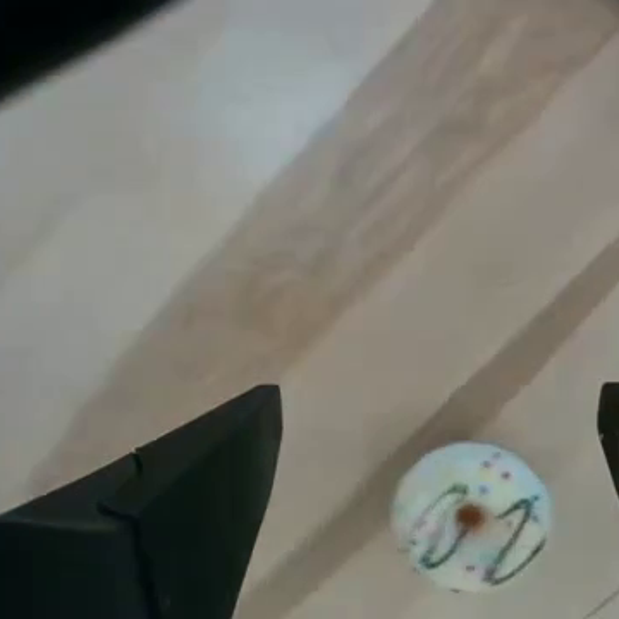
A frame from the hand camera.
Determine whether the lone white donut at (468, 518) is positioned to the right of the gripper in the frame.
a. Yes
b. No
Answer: a. Yes
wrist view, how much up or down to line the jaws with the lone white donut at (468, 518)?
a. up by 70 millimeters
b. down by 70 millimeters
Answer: b. down by 70 millimeters
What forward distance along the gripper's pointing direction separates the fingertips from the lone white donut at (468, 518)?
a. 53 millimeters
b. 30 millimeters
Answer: a. 53 millimeters
